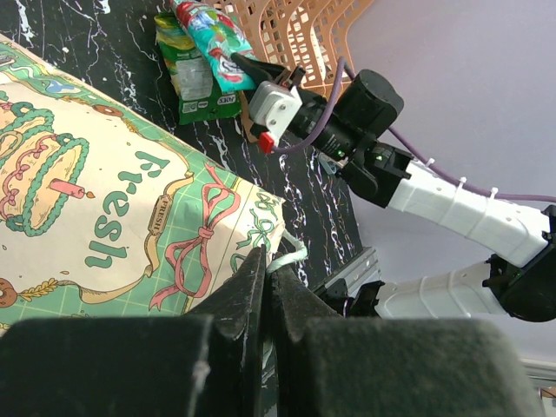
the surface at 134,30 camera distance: 0.46 meters
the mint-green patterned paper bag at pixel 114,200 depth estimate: 0.19 meters
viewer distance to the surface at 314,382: 0.03 meters
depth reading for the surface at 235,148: 0.58 meters
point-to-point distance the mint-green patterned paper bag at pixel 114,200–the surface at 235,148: 0.40 meters
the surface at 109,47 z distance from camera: 0.43 meters
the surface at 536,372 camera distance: 0.71 meters
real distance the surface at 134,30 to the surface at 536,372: 0.98 meters
